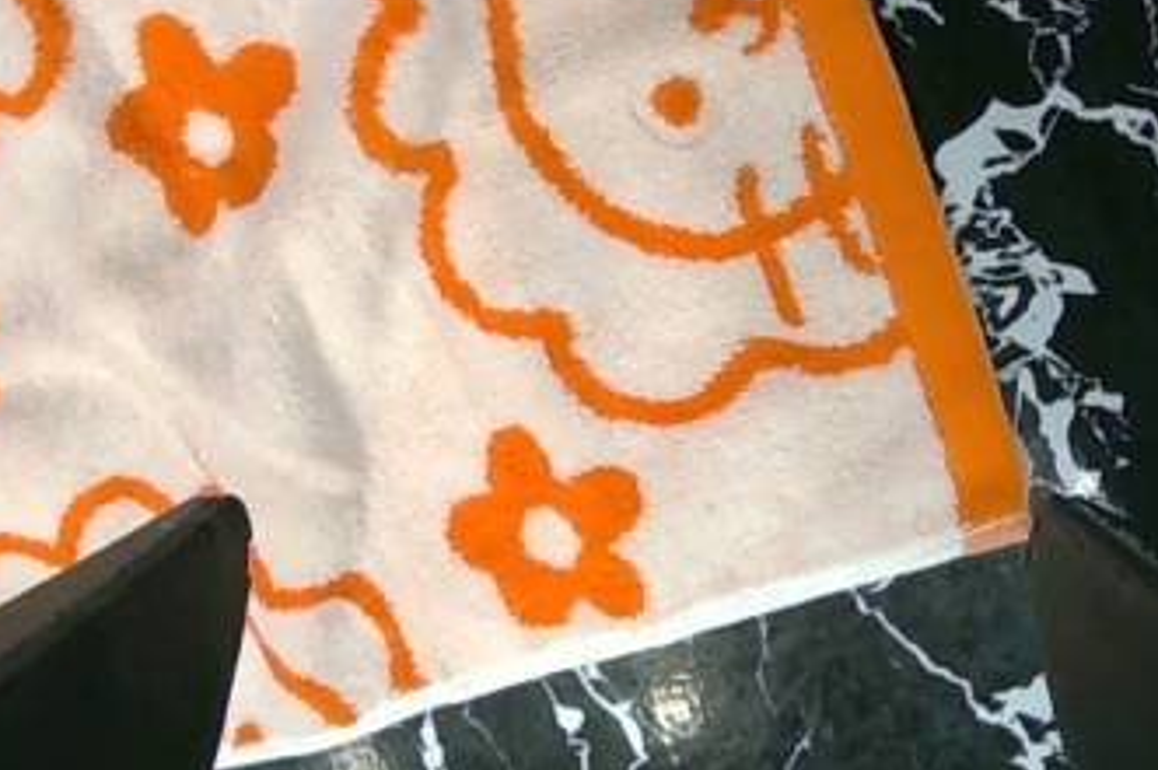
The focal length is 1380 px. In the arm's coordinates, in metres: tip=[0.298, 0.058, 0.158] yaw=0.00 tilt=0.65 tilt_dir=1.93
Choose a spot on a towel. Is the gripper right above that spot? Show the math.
Towel: at (330, 92)
Spot straight below the gripper: (824, 267)
Gap right in the picture ≈ -0.108 m
Gap up in the picture ≈ 0.035 m
Picture right, in the arm's axes = (cos(yaw), sin(yaw)) = (cos(0.00), sin(0.00)) = (1.000, 0.000)
Picture up, in the arm's axes = (-sin(yaw), cos(yaw)) = (0.000, 1.000)
Move = gap right · picture right + gap up · picture up = -0.108 · (1.000, 0.000) + 0.035 · (0.000, 1.000) = (-0.108, 0.035) m
New position = tip + move = (0.298, 0.058) + (-0.108, 0.035) = (0.190, 0.093) m
Length of the move = √((-0.108)² + 0.035²) = 0.114 m
Lined up (within 0.02 m)? 0.114 ≥ 0.02, so no
